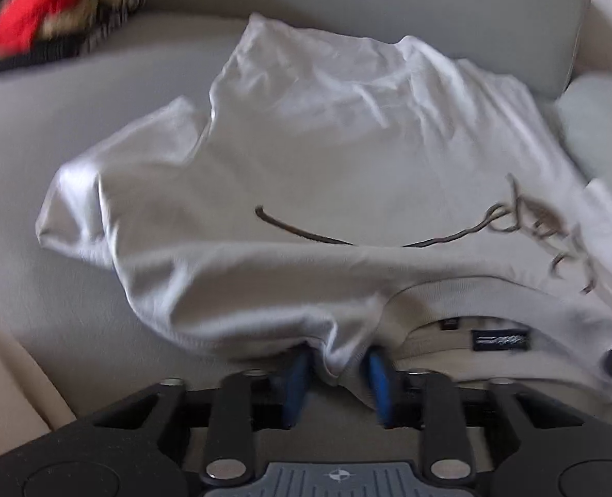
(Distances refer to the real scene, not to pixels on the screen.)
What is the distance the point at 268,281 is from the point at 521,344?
0.126 meters

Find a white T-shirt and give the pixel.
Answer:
[360,150]

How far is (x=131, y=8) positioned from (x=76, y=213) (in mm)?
520

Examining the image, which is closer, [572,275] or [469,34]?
[572,275]

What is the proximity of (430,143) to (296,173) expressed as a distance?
0.125 m

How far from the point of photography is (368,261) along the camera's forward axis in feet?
0.468

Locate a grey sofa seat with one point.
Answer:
[9,146]

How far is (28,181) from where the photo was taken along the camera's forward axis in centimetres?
19.2

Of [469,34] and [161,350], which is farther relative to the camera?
[469,34]

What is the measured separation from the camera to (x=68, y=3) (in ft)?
1.095

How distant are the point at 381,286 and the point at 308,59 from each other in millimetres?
310

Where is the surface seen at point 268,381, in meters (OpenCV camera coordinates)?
(-0.010, 0.035, 0.096)

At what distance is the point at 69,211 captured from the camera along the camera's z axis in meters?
0.155

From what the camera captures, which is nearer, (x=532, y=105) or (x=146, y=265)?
(x=146, y=265)

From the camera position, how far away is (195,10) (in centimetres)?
53.4

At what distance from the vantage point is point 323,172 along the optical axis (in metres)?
0.243

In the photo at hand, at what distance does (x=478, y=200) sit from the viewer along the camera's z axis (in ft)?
0.823

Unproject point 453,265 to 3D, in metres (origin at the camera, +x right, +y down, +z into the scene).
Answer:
(0.061, 0.007, 0.150)

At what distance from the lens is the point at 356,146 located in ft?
0.892
